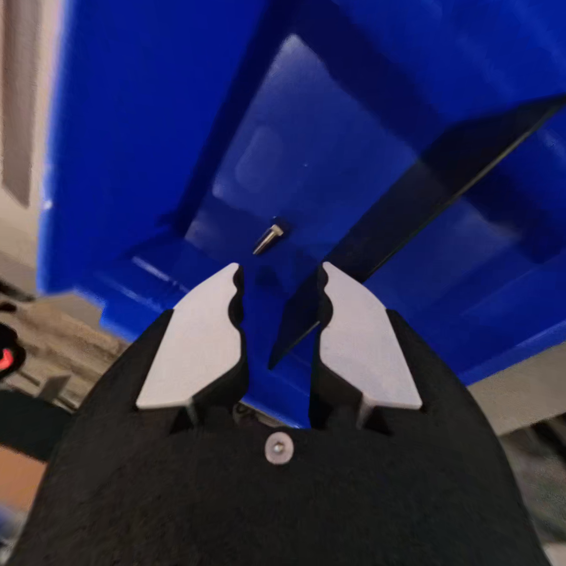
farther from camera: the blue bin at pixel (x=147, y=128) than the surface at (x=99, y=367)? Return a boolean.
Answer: False
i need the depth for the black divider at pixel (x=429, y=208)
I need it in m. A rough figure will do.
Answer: I'd estimate 0.11 m.
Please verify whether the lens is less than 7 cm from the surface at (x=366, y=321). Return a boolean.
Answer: False
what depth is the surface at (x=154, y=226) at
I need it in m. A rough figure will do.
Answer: 0.19 m, roughly.
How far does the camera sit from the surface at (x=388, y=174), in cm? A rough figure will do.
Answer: 17 cm, roughly.
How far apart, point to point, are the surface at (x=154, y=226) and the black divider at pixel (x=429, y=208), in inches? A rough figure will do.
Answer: approx 7 in
